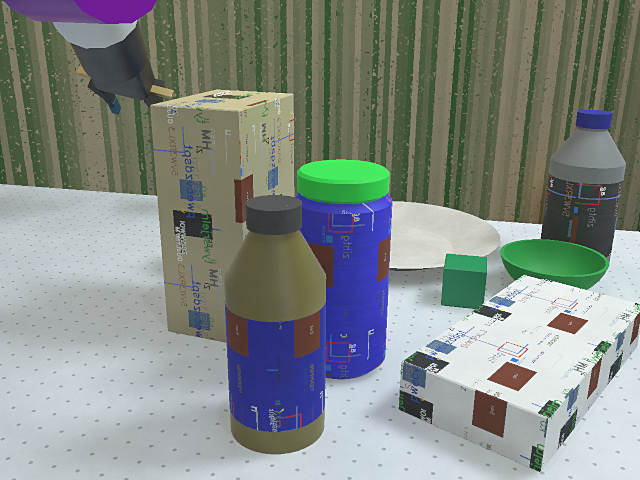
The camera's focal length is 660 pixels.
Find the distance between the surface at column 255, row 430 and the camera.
The camera is 0.367 metres from the surface at column 255, row 430.
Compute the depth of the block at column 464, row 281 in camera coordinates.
Approximately 0.542 metres.
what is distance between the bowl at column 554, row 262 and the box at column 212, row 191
Estimated: 0.339 metres.
